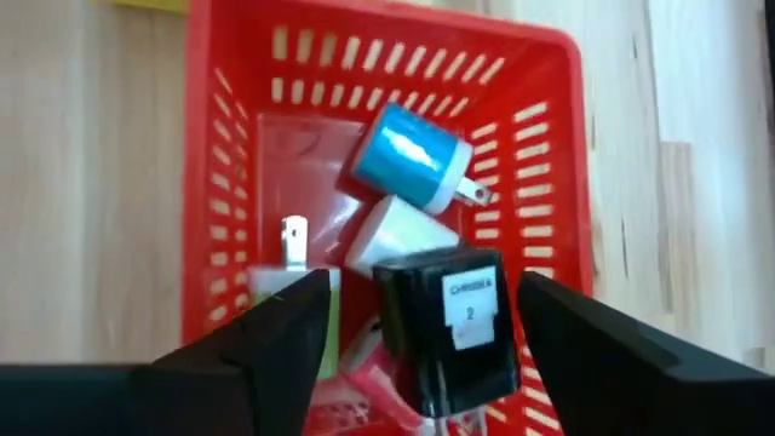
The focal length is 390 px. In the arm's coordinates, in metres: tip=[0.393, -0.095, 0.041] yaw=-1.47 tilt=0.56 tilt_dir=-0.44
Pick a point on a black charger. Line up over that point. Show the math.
Black charger: at (447, 327)
Spot straight below the gripper: (426, 286)
Error right in the image ≈ 0.001 m
Error up in the image ≈ -0.009 m
Image right, in the arm's axes = (cos(yaw), sin(yaw)) = (cos(-1.47), sin(-1.47)) = (0.101, -0.995)
Image up, in the arm's axes = (-sin(yaw), cos(yaw)) = (0.995, 0.101)
Move = error right × image right + error up × image up = 0.001 × (0.101, -0.995) + (-0.009) × (0.995, 0.101) = (-0.009, -0.002) m
Goal = tip + move = (0.393, -0.095) + (-0.009, -0.002) = (0.384, -0.097) m
Length of the move = √((-0.009)² + (-0.002)²) = 0.009 m
Lined up before moving (within 0.02 m)? 0.009 < 0.02, so yes
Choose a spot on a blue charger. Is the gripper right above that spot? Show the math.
Blue charger: at (409, 153)
Spot straight below the gripper: (426, 286)
Error right in the image ≈ 0.002 m
Error up in the image ≈ 0.043 m
Image right, in the arm's axes = (cos(yaw), sin(yaw)) = (cos(-1.47), sin(-1.47)) = (0.101, -0.995)
Image up, in the arm's axes = (-sin(yaw), cos(yaw)) = (0.995, 0.101)
Move = error right × image right + error up × image up = 0.002 × (0.101, -0.995) + 0.043 × (0.995, 0.101) = (0.043, 0.002) m
Goal = tip + move = (0.393, -0.095) + (0.043, 0.002) = (0.436, -0.093) m
Length of the move = √(0.043² + 0.002²) = 0.043 m
Lined up (within 0.02 m)? 0.043 ≥ 0.02, so no
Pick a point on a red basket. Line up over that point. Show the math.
Red basket: at (575, 182)
Spot straight below the gripper: (426, 286)
Error right in the image ≈ 0.049 m
Error up in the image ≈ 0.032 m
Image right, in the arm's axes = (cos(yaw), sin(yaw)) = (cos(-1.47), sin(-1.47)) = (0.101, -0.995)
Image up, in the arm's axes = (-sin(yaw), cos(yaw)) = (0.995, 0.101)
Move = error right × image right + error up × image up = 0.049 × (0.101, -0.995) + 0.032 × (0.995, 0.101) = (0.037, -0.046) m
Goal = tip + move = (0.393, -0.095) + (0.037, -0.046) = (0.430, -0.141) m
Length of the move = √(0.037² + (-0.046)²) = 0.059 m
Lined up before moving (within 0.02 m)? 0.059 ≥ 0.02, so no
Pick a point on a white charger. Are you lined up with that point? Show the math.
White charger: at (388, 230)
Spot straight below the gripper: (426, 286)
Error right in the image ≈ -0.004 m
Error up in the image ≈ 0.017 m
Image right, in the arm's axes = (cos(yaw), sin(yaw)) = (cos(-1.47), sin(-1.47)) = (0.101, -0.995)
Image up, in the arm's axes = (-sin(yaw), cos(yaw)) = (0.995, 0.101)
Move = error right × image right + error up × image up = -0.004 × (0.101, -0.995) + 0.017 × (0.995, 0.101) = (0.017, 0.006) m
Goal = tip + move = (0.393, -0.095) + (0.017, 0.006) = (0.410, -0.089) m
Length of the move = √(0.017² + 0.006²) = 0.018 m
Lined up (within 0.02 m)? 0.018 < 0.02, so yes
